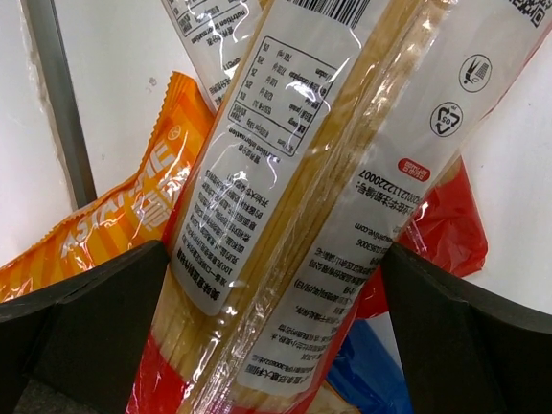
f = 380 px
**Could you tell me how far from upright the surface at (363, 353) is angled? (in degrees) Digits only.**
42

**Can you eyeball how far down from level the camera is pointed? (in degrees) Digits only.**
66

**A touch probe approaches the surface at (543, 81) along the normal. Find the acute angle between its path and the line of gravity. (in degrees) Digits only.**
0

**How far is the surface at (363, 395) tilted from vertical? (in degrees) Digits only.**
64

